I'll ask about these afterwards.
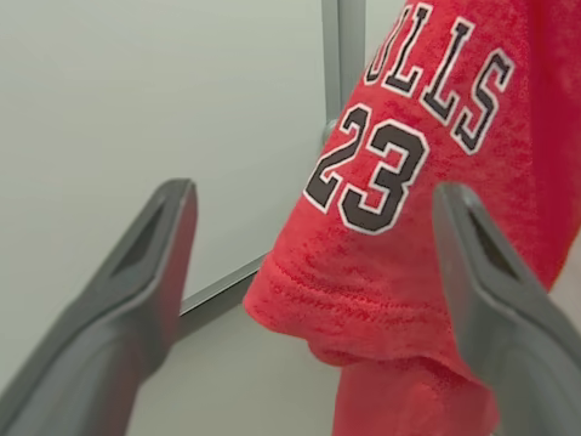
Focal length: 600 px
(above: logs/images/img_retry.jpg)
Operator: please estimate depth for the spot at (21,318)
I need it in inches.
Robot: Around 24.8 inches
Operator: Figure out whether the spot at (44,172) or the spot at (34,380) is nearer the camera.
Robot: The spot at (34,380)
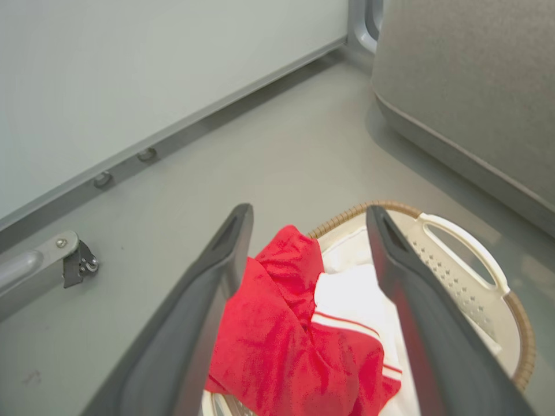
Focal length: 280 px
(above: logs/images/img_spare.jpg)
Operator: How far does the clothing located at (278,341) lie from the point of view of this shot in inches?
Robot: Around 10.9 inches
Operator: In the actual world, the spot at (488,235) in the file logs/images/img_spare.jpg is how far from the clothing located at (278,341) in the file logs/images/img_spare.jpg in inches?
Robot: Around 15.8 inches
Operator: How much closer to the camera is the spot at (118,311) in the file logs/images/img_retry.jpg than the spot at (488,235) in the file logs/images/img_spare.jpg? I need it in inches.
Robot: 14.3 inches
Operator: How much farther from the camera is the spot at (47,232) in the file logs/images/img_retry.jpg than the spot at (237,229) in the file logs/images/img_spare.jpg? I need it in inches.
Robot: 20.3 inches
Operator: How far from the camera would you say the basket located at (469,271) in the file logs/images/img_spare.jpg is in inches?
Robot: Around 11.2 inches
